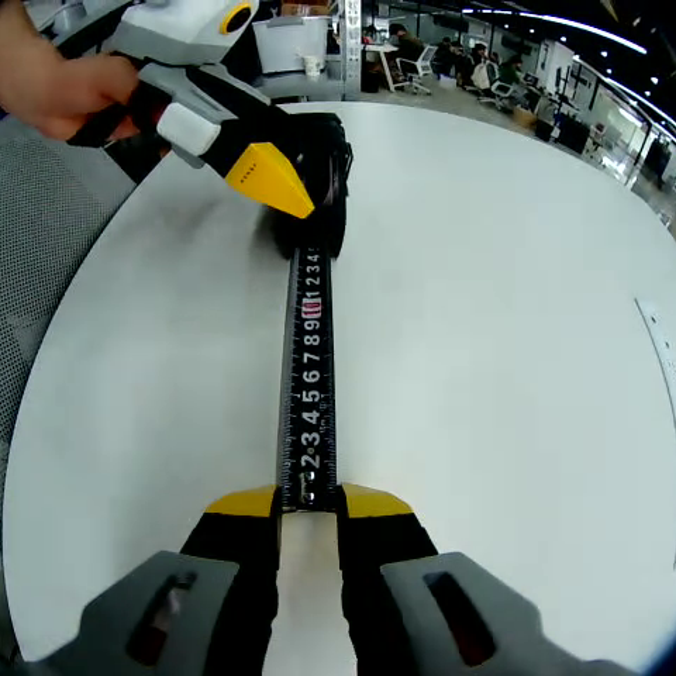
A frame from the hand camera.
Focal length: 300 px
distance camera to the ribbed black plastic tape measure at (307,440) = 12 centimeters.
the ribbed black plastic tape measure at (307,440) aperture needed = 2 centimeters.
